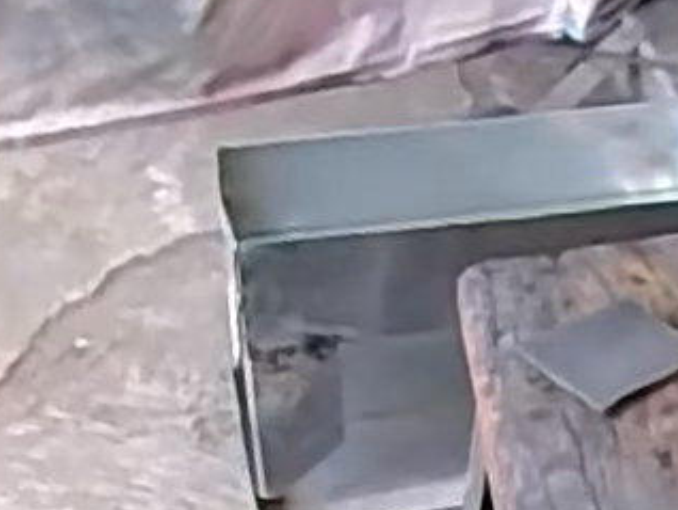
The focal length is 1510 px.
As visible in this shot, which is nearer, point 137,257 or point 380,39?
point 137,257

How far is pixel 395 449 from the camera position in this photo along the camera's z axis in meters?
1.16

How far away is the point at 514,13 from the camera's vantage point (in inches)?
70.61

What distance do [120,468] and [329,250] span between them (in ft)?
1.62

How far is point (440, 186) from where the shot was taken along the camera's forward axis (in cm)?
115.3

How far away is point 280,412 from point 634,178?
16.06 inches

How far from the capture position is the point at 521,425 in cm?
64.5

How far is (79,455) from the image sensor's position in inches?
52.11

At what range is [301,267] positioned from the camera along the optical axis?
34.84 inches

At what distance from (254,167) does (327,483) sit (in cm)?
25.3

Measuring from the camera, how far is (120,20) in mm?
1710

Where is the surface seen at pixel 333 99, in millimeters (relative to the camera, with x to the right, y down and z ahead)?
(-7, -190, 1851)

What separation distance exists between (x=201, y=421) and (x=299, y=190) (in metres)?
0.30

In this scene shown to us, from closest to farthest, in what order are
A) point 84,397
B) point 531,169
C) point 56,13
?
point 531,169, point 84,397, point 56,13

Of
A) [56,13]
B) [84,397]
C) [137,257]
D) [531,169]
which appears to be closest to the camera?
[531,169]

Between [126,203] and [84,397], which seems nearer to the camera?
[84,397]

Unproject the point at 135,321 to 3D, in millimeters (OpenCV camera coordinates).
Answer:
(-200, 65, 1480)

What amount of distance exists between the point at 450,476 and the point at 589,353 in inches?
20.19

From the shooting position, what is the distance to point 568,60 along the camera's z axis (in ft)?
5.58

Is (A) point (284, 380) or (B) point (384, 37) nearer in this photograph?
(A) point (284, 380)

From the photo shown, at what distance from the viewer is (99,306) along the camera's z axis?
4.893 ft

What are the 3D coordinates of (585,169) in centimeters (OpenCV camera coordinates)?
(19.5, -6.8, 121.1)

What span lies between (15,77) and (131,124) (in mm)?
148
